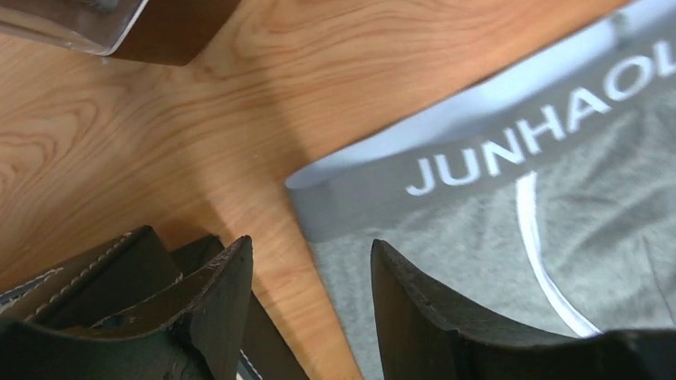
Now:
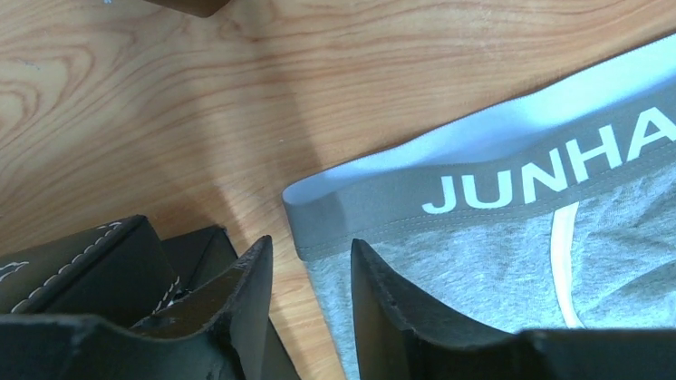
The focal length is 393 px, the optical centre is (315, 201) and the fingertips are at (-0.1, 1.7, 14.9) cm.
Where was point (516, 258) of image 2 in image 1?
[489, 225]
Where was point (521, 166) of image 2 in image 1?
[482, 144]
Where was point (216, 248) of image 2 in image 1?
[212, 251]
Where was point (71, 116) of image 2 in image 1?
[82, 157]
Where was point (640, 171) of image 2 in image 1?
[580, 141]
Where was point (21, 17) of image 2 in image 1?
[38, 83]
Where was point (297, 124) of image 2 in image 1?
[267, 141]
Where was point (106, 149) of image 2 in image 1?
[113, 180]
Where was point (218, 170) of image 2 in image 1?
[207, 187]
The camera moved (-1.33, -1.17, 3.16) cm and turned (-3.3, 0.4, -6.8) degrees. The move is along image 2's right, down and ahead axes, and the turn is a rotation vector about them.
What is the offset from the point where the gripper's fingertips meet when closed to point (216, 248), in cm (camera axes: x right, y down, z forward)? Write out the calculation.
Match in image 1: (212, 251)
Lens distortion: small
Corrected for the turn = (212, 251) rotated by (3.3, -0.4, 6.8) degrees = (206, 216)
Shift in y = 216 - 248 = -32 px
Pixels from centre = 216 - 201 = 15 px
Depth = (focal length * move down - pixels from centre * move ahead) / shift = (393 * (-1.17) - 15 * 3.16) / (-32) = (-459.81 - 47.4) / (-32) = -507.21 / (-32) = 15.9 cm
Right of the camera = (x - centre x) * depth / focal length = (216 - 315) * 15.9 / 393 = -4.0 cm
Down from the camera = (y - centre y) * depth / focal length = (248 - 201) * 15.9 / 393 = 1.9 cm
From the fingertips = (right, down, depth) - fingertips = (-4.0, 1.9, 15.9) - (-0.1, 1.7, 14.9) = (-3.9, 0.2, 1.0) cm
Would closing now pinch that exact spot? maybe
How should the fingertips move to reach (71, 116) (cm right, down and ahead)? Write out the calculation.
Match in image 1: (82, 157)
Lens distortion: small
Corrected for the turn = (82, 157) rotated by (3.3, -0.4, 6.8) degrees = (84, 106)
Shift in x = 84 - 71 = 13 px
Pixels from centre = 84 - 315 = -231 px
Depth = (focal length * move right - pixels from centre * move ahead) / shift = (393 * (-1.33) - (-231) * 3.16) / 13 = (-522.69 - (-729.96)) / 13 = 207.27 / 13 = 15.9 cm
Right of the camera = (x - centre x) * depth / focal length = (71 - 315) * 15.9 / 393 = -9.9 cm
Down from the camera = (y - centre y) * depth / focal length = (116 - 201) * 15.9 / 393 = -3.4 cm
From the fingertips = (right, down, depth) - fingertips = (-9.9, -3.4, 15.9) - (-0.1, 1.7, 14.9) = (-9.8, -5.1, 1.0) cm
Would closing now pinch that exact spot? no
